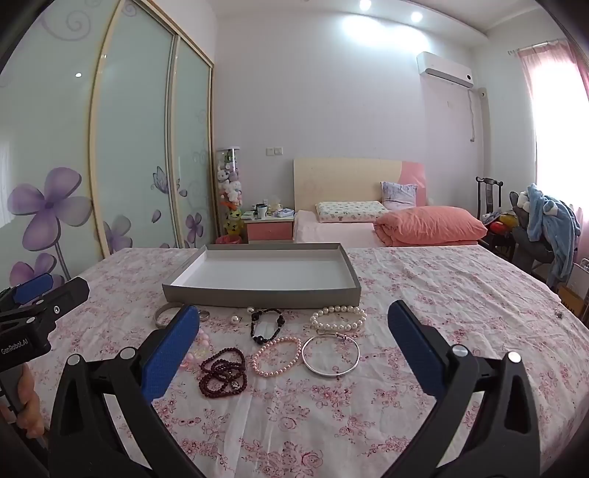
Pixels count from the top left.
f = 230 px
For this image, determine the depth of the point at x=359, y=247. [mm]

Depth: 1406 millimeters.

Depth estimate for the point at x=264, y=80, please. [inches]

Around 79.1 inches.

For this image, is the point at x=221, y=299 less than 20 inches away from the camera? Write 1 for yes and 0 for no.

1

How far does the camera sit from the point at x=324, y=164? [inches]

Somewhere near 87.2 inches.

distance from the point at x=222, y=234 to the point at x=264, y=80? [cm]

About 178.9 centimeters, straight-line.

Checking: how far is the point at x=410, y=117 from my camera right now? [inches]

Its depth is about 81.4 inches.

